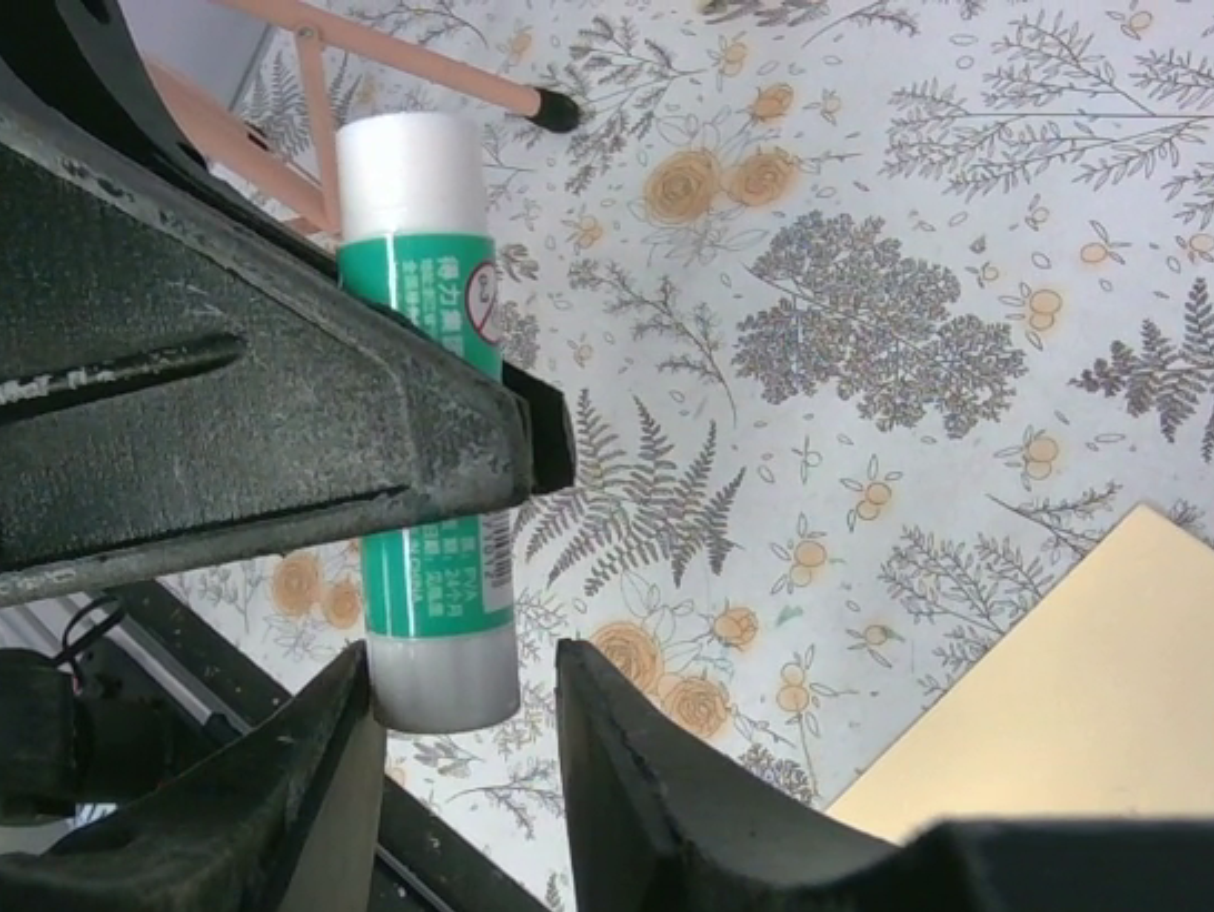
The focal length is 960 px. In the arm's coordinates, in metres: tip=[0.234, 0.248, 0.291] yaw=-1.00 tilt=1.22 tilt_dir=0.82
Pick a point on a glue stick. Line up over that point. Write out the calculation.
Glue stick: at (414, 212)
Spot straight below the gripper: (880, 748)
Offset right in the image ≈ 0.024 m (measured parallel to the ground, though from here the point appears left of the landing spot)
Offset up in the image ≈ 0.044 m
Image right, in the arm's axes = (cos(yaw), sin(yaw)) = (cos(-1.00), sin(-1.00)) = (0.540, -0.841)
Image up, in the arm's axes = (-sin(yaw), cos(yaw)) = (0.841, 0.540)
Move = offset right · image right + offset up · image up = 0.024 · (0.540, -0.841) + 0.044 · (0.841, 0.540) = (0.050, 0.004) m
New position = tip + move = (0.234, 0.248) + (0.050, 0.004) = (0.284, 0.252) m
Length of the move = √(0.050² + 0.004²) = 0.050 m
Lined up before the move (within 0.02 m)? 0.050 ≥ 0.02, so no
